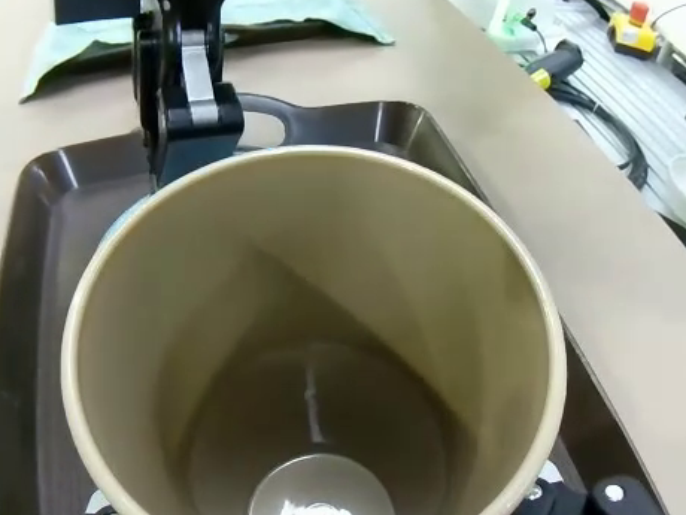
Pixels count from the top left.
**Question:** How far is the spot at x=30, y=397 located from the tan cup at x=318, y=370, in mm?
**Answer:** Straight line: 171 mm.

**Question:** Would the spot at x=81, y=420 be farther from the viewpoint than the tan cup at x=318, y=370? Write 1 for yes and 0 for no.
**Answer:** 0

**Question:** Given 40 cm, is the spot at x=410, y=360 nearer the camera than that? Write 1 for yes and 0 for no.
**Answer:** 1

